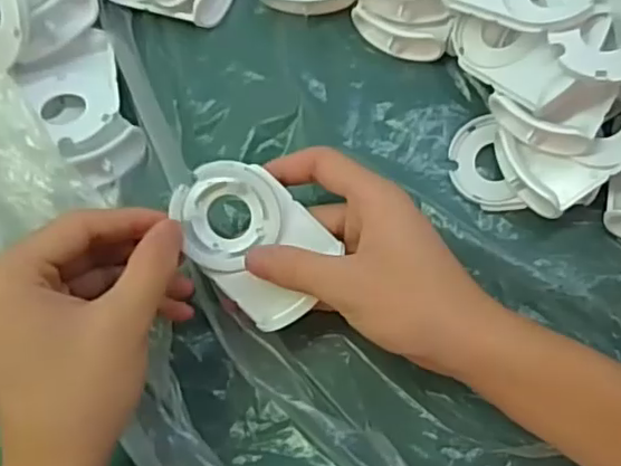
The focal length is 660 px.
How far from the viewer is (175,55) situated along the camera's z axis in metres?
0.422

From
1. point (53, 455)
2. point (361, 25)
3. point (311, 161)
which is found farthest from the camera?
point (361, 25)

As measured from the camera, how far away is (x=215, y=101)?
406 mm

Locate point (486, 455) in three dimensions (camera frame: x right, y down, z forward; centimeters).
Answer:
(8.8, 11.1, 31.0)

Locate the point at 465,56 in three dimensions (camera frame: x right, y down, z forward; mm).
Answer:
(86, -95, 360)

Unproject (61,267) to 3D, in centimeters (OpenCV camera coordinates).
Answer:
(-10.7, 1.7, 31.6)

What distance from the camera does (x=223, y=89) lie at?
0.408 meters

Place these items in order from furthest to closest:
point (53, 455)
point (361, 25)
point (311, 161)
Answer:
point (361, 25) → point (311, 161) → point (53, 455)

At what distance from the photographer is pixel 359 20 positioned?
1.306ft

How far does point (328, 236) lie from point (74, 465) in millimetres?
149

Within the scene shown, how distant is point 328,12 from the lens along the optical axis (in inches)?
16.10

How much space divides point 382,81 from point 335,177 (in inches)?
4.06

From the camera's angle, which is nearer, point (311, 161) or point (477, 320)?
point (477, 320)

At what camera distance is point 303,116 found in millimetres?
383

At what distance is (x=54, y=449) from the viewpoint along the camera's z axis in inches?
10.45

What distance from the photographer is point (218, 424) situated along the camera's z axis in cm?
35.0

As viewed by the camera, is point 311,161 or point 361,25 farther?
point 361,25

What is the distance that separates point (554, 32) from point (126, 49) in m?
0.244

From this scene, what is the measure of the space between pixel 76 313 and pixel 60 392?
0.032m

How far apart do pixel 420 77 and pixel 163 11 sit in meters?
0.155

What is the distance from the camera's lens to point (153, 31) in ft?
1.408

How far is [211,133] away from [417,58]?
12.7cm
